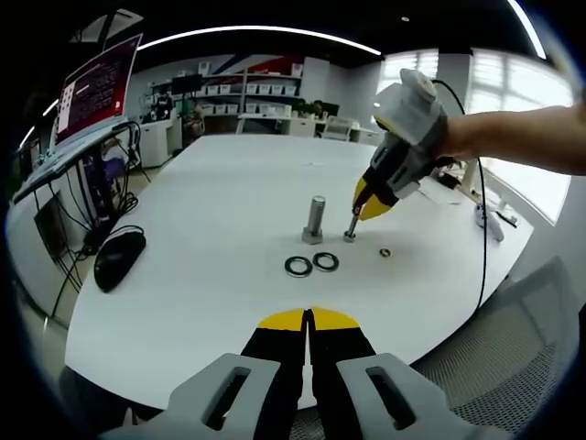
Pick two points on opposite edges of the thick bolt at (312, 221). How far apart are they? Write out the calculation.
Real size ~ 7.1 cm
Opposite edges: (311, 244), (315, 196)
Apparent size = sqrt((315 - 311)**2 + (244 - 196)**2) = 48 px
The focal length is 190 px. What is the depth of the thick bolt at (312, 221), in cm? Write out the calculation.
Distance = focal length * real size / apparent size = 190 * 7.1 / 48 = 28.1 cm
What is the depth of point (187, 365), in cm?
11.4
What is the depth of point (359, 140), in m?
2.990
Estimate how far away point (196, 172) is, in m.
0.466
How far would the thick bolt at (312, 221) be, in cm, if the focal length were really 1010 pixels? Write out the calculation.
Distance = focal length * real size / apparent size = 1010 * 7.1 / 48 = 149.4 cm
